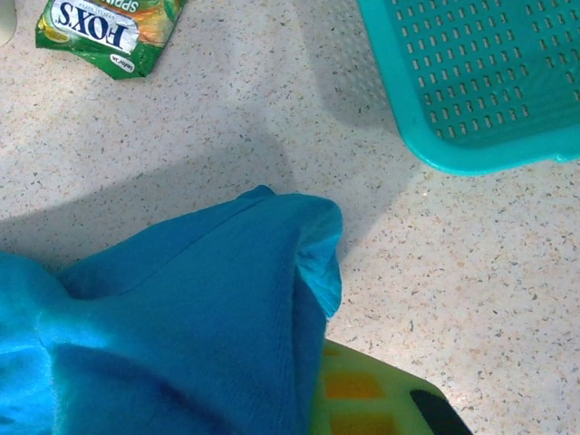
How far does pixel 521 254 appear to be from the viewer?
0.250 meters

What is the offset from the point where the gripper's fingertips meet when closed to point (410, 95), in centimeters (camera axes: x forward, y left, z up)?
(8.0, -5.7, 9.6)

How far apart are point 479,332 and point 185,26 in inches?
13.85

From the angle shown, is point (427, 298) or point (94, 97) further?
point (94, 97)

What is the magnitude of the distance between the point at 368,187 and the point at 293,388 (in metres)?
0.226

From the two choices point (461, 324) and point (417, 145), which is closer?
point (417, 145)

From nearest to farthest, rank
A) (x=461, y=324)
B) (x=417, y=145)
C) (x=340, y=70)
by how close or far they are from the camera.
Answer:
(x=417, y=145), (x=461, y=324), (x=340, y=70)

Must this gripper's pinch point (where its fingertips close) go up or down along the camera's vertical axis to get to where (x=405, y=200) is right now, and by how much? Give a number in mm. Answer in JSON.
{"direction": "up", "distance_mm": 50}

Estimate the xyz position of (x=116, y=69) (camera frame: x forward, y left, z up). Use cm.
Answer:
(32.0, 15.9, 13.8)

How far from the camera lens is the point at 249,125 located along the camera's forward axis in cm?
29.8

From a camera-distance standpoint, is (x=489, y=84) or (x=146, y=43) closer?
(x=489, y=84)

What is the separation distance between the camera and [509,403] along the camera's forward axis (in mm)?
239

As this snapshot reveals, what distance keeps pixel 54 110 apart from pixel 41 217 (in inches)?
4.05

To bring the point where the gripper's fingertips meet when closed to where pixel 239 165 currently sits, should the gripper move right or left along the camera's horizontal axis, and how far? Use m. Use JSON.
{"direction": "left", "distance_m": 0.044}

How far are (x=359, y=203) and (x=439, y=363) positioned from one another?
12.8 centimetres

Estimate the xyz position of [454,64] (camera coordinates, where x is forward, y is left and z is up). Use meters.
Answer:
(0.275, -0.127, 0.122)

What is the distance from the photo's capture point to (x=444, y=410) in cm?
5.7

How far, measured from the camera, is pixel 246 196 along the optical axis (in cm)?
28.4

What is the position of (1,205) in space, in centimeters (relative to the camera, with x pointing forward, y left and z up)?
(33.1, 27.3, 1.5)

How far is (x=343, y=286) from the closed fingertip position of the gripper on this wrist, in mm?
179

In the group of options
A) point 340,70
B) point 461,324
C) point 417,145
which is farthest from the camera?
point 340,70

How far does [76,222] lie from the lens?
1.032 ft

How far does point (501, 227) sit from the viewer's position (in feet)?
0.834

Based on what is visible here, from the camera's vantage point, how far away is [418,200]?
0.875ft

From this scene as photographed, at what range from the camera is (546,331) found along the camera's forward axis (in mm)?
241

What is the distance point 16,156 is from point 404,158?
0.355 m

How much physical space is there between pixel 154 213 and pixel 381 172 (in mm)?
192
